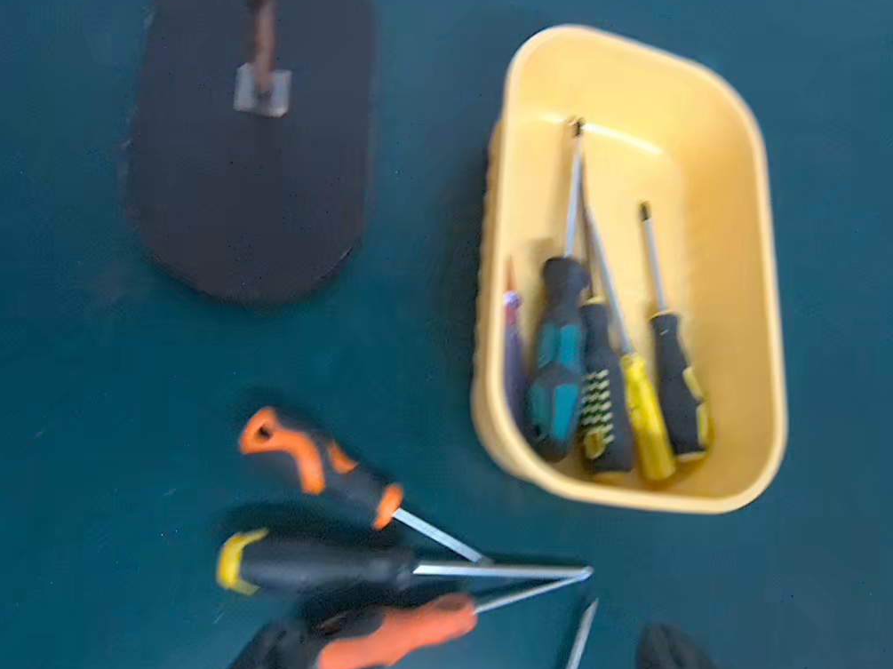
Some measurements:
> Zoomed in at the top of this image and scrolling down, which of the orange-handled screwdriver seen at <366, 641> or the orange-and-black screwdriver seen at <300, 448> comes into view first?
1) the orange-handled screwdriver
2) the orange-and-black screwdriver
2
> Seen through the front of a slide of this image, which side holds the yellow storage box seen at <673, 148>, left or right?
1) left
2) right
2
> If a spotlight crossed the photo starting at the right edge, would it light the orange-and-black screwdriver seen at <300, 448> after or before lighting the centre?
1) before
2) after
2
